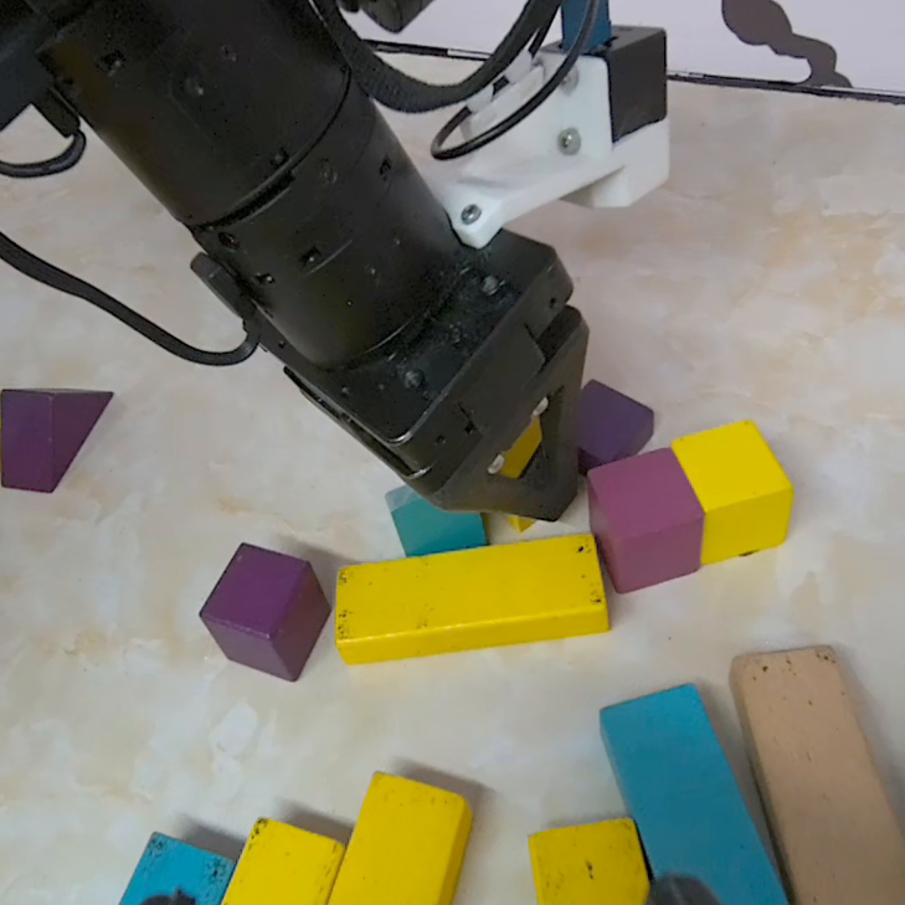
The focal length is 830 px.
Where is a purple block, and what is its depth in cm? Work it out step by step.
Position in the image: (266, 610)
Opposite edges: (217, 584), (318, 637)
Size in the image = √((318 − 217)² + (637 − 584)²) = 114 px
Real size ≈ 3.8 cm
Depth = focal length × real size / size in the image = 830 × 3.8 / 114 = 27.7 cm
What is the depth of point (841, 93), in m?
0.483
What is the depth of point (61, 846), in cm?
26.8
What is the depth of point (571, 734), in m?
0.261
